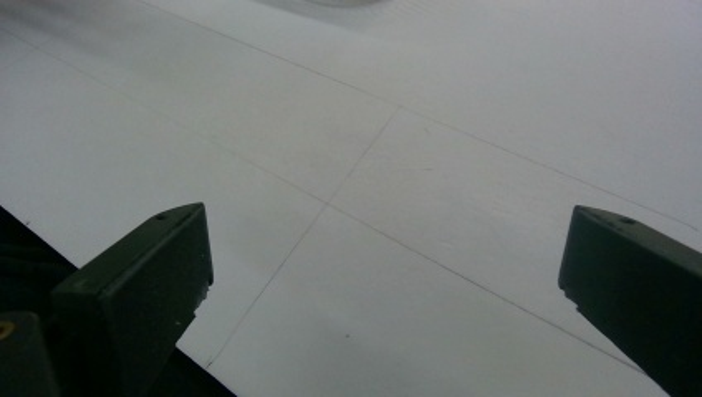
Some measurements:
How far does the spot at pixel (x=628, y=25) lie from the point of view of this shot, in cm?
28.9 centimetres

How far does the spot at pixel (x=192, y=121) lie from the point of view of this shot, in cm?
25.8 centimetres

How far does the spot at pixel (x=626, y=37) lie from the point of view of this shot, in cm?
28.1 centimetres

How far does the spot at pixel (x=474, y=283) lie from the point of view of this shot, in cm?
19.2 centimetres

